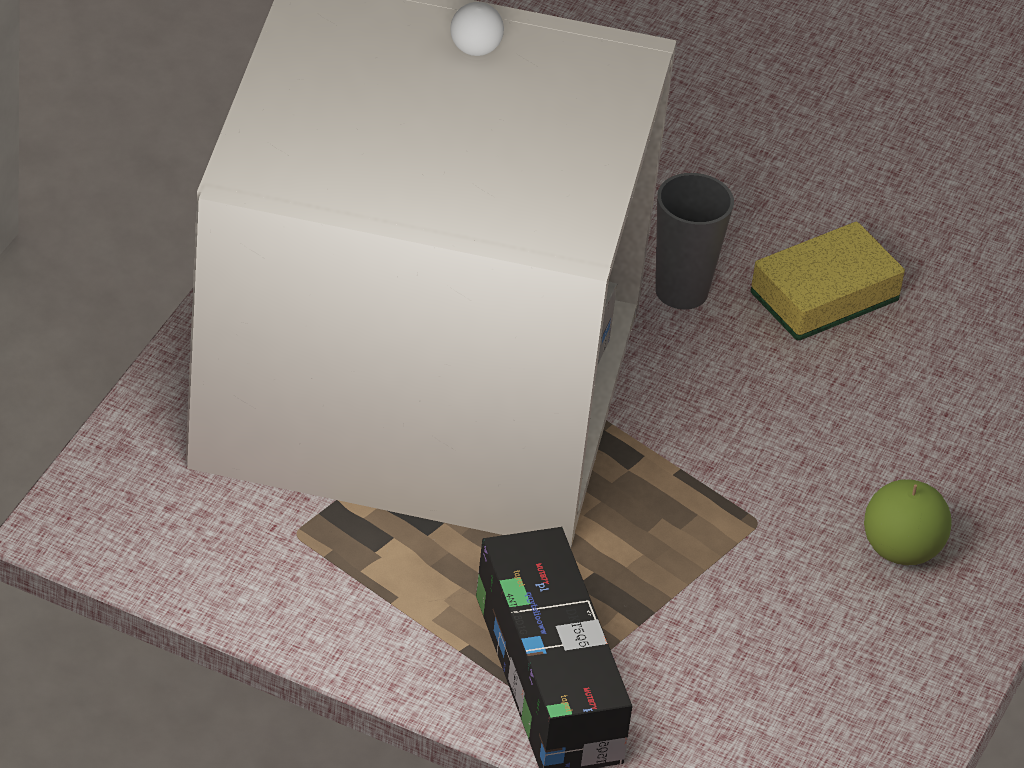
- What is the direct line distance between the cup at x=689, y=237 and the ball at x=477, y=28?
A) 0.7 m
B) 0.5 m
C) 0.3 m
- C) 0.3 m
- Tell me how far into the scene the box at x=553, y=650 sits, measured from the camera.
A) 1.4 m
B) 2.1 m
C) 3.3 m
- C) 3.3 m
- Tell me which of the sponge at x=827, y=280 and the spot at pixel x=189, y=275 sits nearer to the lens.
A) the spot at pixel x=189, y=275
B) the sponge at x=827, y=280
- B) the sponge at x=827, y=280
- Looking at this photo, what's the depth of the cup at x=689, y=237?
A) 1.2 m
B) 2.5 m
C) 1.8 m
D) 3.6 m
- D) 3.6 m
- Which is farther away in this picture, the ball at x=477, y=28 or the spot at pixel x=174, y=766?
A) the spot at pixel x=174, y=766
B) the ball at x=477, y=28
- A) the spot at pixel x=174, y=766
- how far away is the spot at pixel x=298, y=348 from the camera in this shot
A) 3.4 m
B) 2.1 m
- A) 3.4 m
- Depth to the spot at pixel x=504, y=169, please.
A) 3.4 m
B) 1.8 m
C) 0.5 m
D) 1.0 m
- A) 3.4 m
